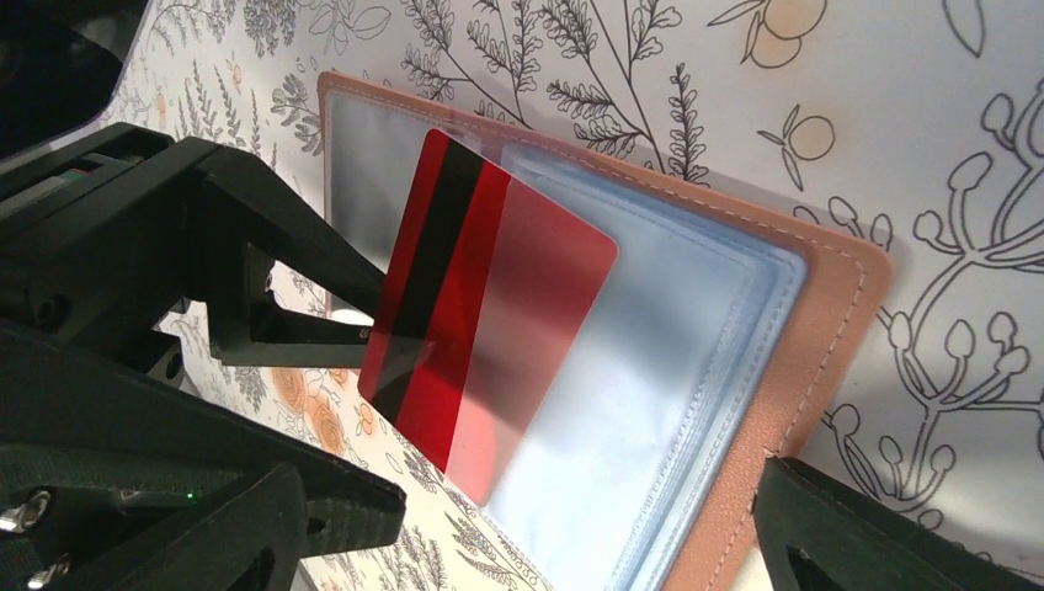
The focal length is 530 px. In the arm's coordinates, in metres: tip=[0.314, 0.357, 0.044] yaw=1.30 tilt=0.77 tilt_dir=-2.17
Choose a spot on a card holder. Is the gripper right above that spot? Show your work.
Card holder: at (726, 323)
Spot straight below the gripper: (615, 439)
Error right in the picture ≈ 0.021 m
Error up in the picture ≈ 0.029 m
Picture right, in the arm's axes = (cos(yaw), sin(yaw)) = (cos(1.30), sin(1.30)) = (0.267, 0.964)
Picture up, in the arm's axes = (-sin(yaw), cos(yaw)) = (-0.964, 0.267)
Move = error right · picture right + error up · picture up = 0.021 · (0.267, 0.964) + 0.029 · (-0.964, 0.267) = (-0.022, 0.028) m
Target = tip + move = (0.314, 0.357) + (-0.022, 0.028) = (0.292, 0.385) m
Distance to move = √((-0.022)² + 0.028²) = 0.036 m
Lined up (within 0.02 m)? 0.036 ≥ 0.02, so no
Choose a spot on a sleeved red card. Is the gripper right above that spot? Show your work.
Sleeved red card: at (501, 261)
Spot straight below the gripper: (615, 439)
Error right in the picture ≈ -0.027 m
Error up in the picture ≈ 0.036 m
Picture right, in the arm's axes = (cos(yaw), sin(yaw)) = (cos(1.30), sin(1.30)) = (0.267, 0.964)
Picture up, in the arm's axes = (-sin(yaw), cos(yaw)) = (-0.964, 0.267)
Move = error right · picture right + error up · picture up = -0.027 · (0.267, 0.964) + 0.036 · (-0.964, 0.267) = (-0.042, -0.016) m
Target = tip + move = (0.314, 0.357) + (-0.042, -0.016) = (0.272, 0.341) m
Distance to move = √((-0.042)² + (-0.016)²) = 0.045 m
Lined up (within 0.02 m)? 0.045 ≥ 0.02, so no
